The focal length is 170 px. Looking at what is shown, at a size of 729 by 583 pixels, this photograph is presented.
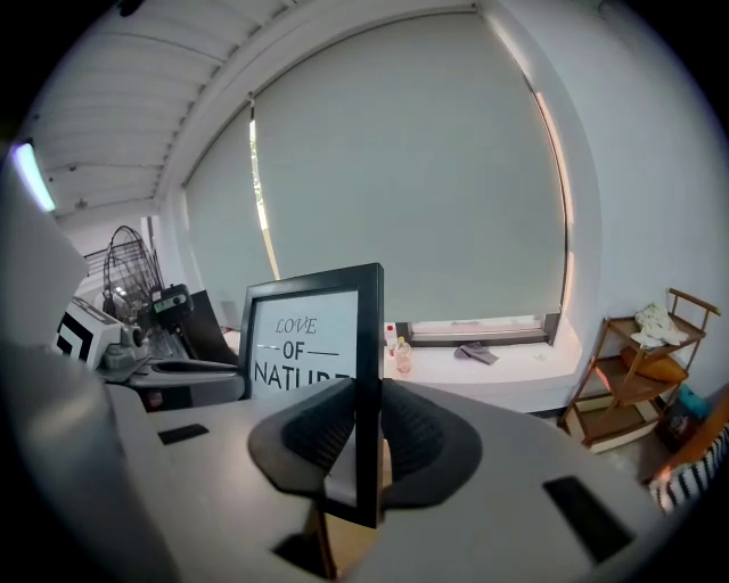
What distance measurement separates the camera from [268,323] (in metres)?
0.138

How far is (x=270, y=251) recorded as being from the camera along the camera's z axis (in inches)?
52.91

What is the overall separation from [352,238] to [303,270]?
19.01 inches

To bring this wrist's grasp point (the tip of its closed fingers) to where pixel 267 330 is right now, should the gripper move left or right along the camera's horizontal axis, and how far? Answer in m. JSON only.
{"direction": "left", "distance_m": 0.079}

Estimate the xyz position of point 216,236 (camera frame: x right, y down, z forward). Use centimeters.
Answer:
(-174.6, -66.1, 161.7)

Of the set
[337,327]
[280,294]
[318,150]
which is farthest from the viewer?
[318,150]

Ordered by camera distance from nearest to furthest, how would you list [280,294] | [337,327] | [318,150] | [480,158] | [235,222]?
[337,327] < [280,294] < [480,158] < [318,150] < [235,222]

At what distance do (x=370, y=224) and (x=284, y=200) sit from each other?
0.723 meters

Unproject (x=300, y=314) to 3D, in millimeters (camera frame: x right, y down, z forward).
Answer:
(-51, 18, 129)

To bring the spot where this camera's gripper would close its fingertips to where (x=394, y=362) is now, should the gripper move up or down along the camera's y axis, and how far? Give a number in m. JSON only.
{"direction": "down", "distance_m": 0.397}

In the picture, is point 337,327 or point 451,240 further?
point 451,240

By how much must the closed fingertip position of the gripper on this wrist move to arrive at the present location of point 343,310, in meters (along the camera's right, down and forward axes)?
(-0.008, -0.040, 0.012)

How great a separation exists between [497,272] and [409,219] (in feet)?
1.860

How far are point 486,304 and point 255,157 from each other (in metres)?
2.065

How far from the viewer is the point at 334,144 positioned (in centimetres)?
89.0

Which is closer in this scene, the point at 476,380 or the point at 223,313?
the point at 476,380

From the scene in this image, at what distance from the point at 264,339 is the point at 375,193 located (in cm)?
100.4

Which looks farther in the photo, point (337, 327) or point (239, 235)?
point (239, 235)

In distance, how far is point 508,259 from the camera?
0.761 meters

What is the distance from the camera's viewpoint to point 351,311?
0.117 metres

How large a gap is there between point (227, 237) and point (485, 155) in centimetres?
230.1

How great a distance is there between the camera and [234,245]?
1.526 m

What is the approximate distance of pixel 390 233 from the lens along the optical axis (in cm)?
96.4

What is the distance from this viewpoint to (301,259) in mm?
1250

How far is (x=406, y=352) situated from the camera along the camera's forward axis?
922mm

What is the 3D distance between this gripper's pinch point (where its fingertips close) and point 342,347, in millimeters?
19

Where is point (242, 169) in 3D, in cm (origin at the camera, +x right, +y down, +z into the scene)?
(-114.6, -114.8, 120.2)
